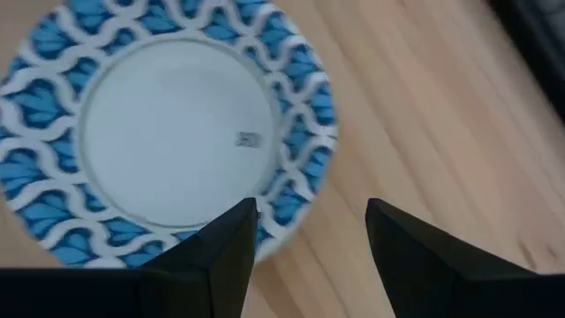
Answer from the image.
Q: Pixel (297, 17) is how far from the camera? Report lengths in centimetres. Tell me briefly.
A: The camera is separated from pixel (297, 17) by 21.5 centimetres.
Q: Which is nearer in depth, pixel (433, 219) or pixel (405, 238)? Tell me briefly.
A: Of pixel (433, 219) and pixel (405, 238), the camera is closer to pixel (405, 238).
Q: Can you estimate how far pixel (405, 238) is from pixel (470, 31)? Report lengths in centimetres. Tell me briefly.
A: The actual distance between pixel (470, 31) and pixel (405, 238) is close to 22.4 centimetres.
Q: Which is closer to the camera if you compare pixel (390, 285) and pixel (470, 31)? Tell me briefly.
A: Pixel (390, 285) and pixel (470, 31) differ in depth, and the closer of them is pixel (390, 285).
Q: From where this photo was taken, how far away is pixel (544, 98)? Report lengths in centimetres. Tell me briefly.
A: Relative to the camera, pixel (544, 98) sits at a depth of 22.4 centimetres.
